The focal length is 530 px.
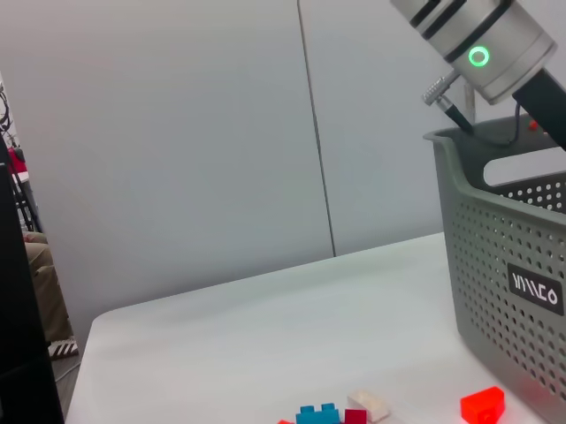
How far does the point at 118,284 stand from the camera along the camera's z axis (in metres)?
0.78

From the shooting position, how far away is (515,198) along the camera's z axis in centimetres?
52.9

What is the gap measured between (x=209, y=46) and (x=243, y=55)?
4.8 centimetres

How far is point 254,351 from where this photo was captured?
0.56 meters

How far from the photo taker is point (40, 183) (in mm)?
731

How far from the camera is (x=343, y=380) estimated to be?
0.47 meters

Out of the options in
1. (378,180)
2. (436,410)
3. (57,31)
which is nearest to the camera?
(436,410)

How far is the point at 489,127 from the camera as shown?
0.51m

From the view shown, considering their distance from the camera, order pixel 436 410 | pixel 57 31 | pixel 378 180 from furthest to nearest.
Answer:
pixel 378 180 → pixel 57 31 → pixel 436 410

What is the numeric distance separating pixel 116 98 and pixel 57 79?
75 mm

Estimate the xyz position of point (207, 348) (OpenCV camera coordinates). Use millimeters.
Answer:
(-87, 145, 580)

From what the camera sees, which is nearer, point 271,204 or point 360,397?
point 360,397

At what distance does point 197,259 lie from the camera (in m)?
0.79

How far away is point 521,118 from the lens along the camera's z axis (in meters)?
0.52

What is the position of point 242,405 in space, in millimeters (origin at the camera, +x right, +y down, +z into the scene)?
(-39, 165, 464)

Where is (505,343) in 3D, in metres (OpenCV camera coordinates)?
(0.163, 0.097, 0.406)

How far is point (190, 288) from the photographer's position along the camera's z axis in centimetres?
79.9

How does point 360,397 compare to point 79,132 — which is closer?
point 360,397

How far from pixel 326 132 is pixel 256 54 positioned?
15.1 cm

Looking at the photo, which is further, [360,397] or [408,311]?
[408,311]

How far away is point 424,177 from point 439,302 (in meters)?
0.29

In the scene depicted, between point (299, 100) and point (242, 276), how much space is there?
0.28 meters

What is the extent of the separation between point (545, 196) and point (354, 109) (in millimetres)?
332
